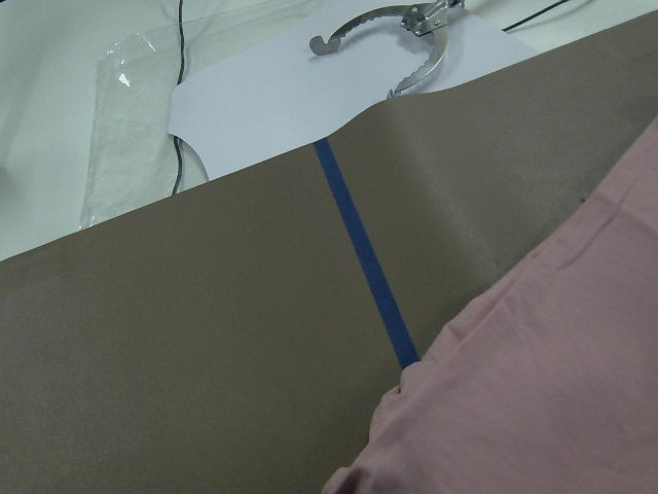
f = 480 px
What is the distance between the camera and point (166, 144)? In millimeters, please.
516 mm
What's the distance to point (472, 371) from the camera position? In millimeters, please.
227 mm
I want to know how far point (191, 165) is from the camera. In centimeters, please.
49 cm
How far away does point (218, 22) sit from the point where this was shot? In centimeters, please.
62 cm
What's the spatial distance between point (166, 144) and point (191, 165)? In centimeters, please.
5 cm
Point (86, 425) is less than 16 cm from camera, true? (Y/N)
N
